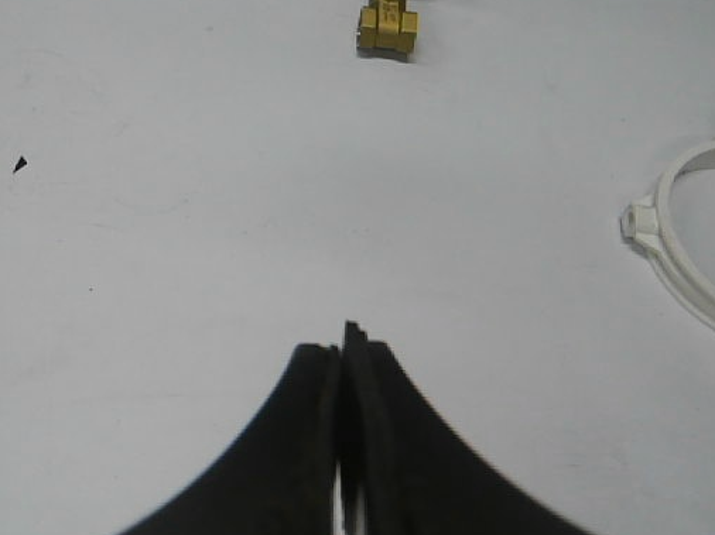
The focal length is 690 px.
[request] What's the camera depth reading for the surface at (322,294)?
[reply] Somewhere near 34.2 cm.
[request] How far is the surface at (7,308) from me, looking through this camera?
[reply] Roughly 31.6 cm.
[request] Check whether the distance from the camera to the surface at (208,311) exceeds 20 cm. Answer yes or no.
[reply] Yes.
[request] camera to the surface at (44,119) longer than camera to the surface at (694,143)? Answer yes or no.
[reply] No.
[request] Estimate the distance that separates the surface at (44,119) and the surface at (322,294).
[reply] Around 17.9 cm, point to point.
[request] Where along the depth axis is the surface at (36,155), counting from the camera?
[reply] The depth is 35.5 cm.
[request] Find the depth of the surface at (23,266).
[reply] 32.6 cm.
